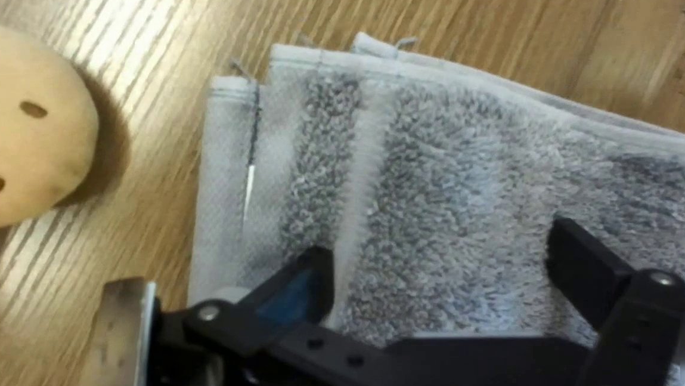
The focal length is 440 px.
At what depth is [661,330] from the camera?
86 millimetres

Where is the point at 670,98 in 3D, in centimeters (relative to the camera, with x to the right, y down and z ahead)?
(12.9, -3.7, 16.9)

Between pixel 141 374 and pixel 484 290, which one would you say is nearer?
pixel 141 374

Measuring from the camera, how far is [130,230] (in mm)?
141

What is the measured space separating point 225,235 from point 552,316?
11.5cm

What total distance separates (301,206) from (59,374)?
3.65 inches

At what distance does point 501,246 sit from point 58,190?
0.454ft

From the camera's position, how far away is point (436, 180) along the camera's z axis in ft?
0.457

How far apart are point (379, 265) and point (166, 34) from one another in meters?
0.099

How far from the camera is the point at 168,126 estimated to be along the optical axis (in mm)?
139

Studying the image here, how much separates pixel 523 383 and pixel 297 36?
119 millimetres

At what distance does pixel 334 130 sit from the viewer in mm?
136

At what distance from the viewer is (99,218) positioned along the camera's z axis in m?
0.140

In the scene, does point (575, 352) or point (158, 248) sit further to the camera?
point (158, 248)

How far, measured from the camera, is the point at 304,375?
0.262 ft

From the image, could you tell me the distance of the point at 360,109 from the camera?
0.135 metres

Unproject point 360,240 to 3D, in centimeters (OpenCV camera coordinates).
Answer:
(0.6, 1.5, 14.1)

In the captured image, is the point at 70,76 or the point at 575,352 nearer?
the point at 575,352

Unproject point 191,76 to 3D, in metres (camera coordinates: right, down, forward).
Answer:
(-0.048, -0.037, 0.140)

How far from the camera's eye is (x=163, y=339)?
9.5 centimetres

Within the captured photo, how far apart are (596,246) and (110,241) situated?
14.8 cm
